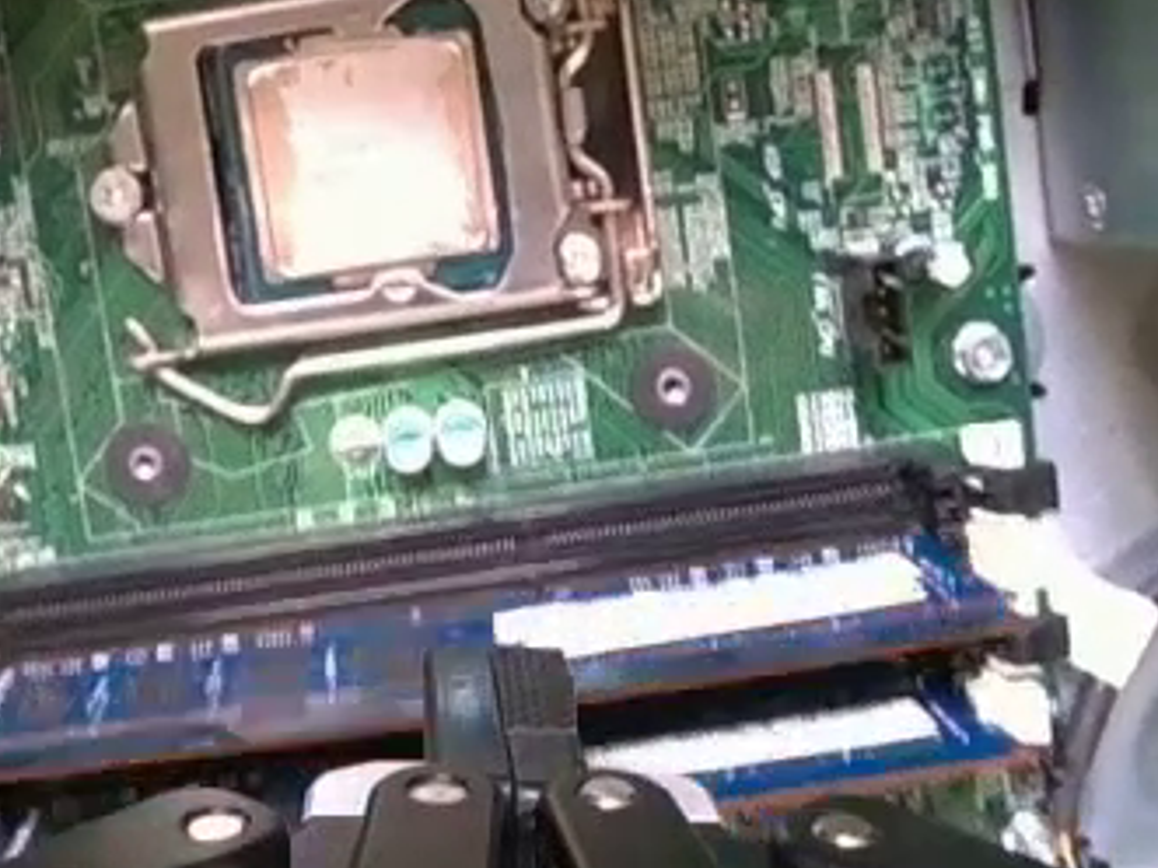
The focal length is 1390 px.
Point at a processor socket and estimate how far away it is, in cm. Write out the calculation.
Pixel: (355, 173)
Edges: (120, 237), (642, 135)
Span in the image = sqrt((642 - 120)^2 + (237 - 135)^2) = 532 px
Real span: about 7.3 cm
Depth = focal length * real span / span in the image = 1390 * 7.3 / 532 = 19.1 cm
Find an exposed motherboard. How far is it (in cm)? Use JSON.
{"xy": [145, 103], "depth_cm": 18.7}
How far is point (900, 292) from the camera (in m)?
0.184
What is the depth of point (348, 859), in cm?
11.5
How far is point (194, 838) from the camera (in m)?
0.111
